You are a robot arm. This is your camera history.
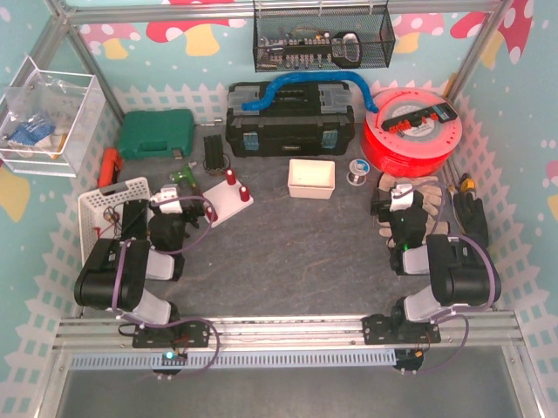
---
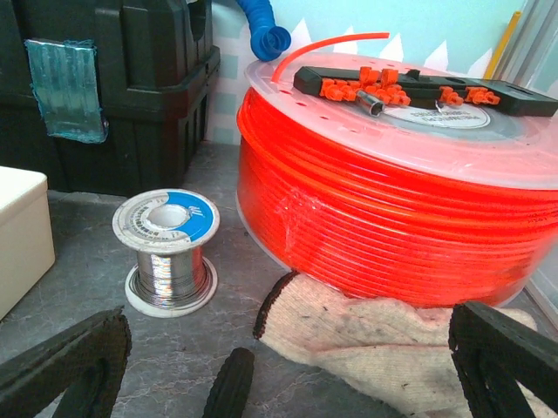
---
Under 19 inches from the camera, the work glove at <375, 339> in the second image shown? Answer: Yes
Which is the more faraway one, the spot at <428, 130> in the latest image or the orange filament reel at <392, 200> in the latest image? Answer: spot at <428, 130> in the latest image
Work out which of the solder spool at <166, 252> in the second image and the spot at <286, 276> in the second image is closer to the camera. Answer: solder spool at <166, 252> in the second image
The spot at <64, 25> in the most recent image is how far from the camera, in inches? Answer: 9.2
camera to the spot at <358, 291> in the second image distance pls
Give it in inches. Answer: 9.7
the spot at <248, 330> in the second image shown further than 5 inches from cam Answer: Yes
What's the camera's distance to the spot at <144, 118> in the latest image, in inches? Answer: 10.3
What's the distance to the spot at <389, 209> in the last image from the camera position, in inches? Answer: 8.1
